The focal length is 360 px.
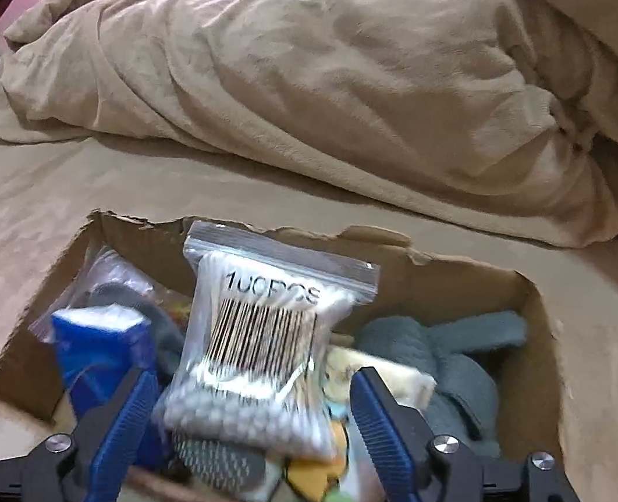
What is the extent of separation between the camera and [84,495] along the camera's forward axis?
51 millimetres

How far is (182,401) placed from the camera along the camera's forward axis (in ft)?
0.359

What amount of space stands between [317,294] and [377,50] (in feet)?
0.696

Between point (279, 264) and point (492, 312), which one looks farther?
point (492, 312)

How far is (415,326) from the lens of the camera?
167 mm

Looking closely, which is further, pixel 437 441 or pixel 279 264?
pixel 279 264

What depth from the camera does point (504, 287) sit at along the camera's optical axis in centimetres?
16.8

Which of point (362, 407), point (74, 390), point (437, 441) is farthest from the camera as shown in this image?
point (74, 390)

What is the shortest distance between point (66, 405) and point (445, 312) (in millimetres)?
220

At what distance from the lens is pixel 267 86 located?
286mm

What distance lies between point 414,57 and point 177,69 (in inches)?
8.71

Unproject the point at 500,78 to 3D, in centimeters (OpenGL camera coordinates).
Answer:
(15.9, 13.8, -23.5)

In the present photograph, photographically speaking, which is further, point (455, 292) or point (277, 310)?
point (455, 292)

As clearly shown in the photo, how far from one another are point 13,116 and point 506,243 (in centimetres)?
71.5

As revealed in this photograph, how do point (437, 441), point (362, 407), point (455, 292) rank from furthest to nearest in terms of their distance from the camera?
point (455, 292) → point (362, 407) → point (437, 441)

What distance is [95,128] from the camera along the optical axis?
0.379 metres

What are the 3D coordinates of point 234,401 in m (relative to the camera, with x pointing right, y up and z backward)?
(-0.024, -0.049, -0.109)

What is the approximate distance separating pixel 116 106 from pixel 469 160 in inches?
14.18

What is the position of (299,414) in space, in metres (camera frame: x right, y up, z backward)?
(-0.002, -0.055, -0.112)

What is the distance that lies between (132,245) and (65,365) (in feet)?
0.281

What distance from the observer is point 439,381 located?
0.149 meters

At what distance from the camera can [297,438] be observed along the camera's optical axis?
0.353 feet

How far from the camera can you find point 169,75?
31.3 cm
